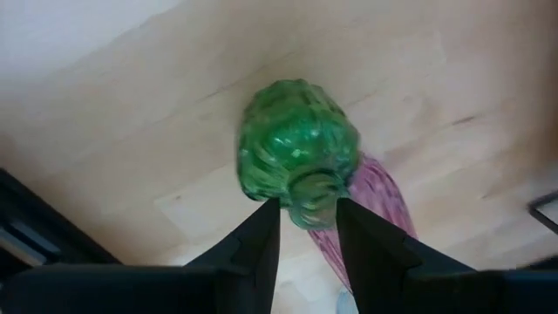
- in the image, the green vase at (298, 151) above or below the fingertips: above
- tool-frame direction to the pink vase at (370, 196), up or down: down
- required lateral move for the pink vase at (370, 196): right
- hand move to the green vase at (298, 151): left: 0.003 m, up: 0.016 m, forward: 0.023 m
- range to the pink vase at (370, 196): 0.172 m
